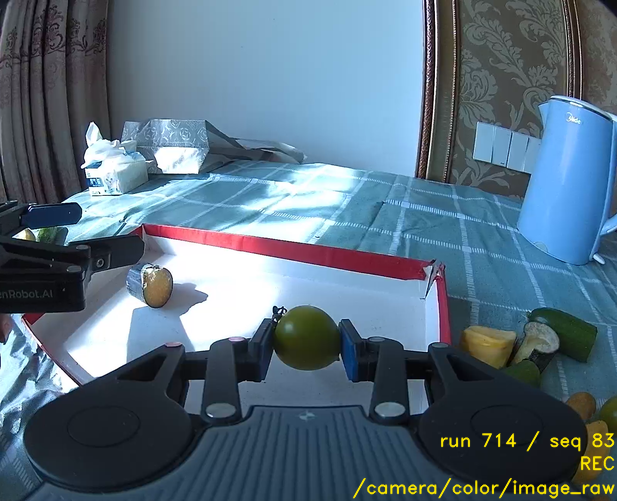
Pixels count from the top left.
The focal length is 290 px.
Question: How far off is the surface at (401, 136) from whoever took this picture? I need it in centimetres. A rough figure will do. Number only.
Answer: 59

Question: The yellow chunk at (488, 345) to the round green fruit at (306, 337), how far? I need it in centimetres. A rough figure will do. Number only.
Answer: 13

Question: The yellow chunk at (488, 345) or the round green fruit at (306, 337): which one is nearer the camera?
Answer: round green fruit

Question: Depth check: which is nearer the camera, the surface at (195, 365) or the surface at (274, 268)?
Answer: surface at (195, 365)

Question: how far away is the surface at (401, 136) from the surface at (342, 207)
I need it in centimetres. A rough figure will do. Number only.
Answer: 31

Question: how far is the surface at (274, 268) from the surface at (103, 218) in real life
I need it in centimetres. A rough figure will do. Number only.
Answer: 36

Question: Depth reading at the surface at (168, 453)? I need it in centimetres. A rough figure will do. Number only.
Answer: 4

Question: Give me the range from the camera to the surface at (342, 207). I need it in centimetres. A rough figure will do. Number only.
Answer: 42

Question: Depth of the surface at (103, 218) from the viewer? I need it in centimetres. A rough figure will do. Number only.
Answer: 41

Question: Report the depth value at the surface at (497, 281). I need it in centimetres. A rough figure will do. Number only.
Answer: 26

